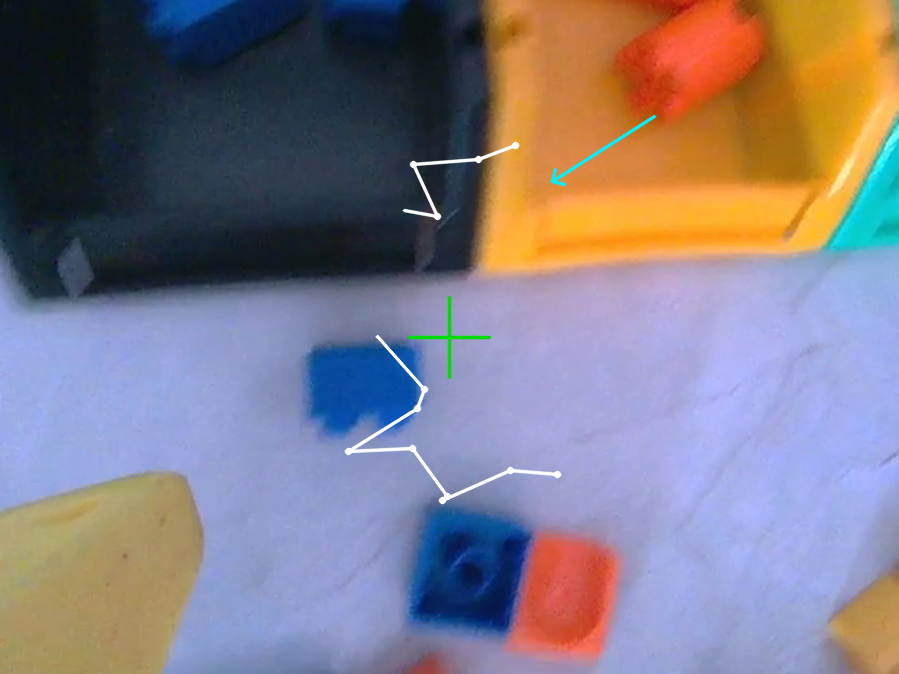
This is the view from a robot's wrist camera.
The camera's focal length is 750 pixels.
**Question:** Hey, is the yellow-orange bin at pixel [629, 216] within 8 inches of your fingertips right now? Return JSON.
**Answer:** {"result": true}

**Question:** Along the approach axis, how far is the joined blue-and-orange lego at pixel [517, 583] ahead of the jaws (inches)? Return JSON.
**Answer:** {"result_in": 3.5}

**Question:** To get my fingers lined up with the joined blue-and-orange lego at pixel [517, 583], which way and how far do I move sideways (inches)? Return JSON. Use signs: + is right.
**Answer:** {"right_in": -0.6}

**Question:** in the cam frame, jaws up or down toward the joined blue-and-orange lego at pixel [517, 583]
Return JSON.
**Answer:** {"result": "down"}

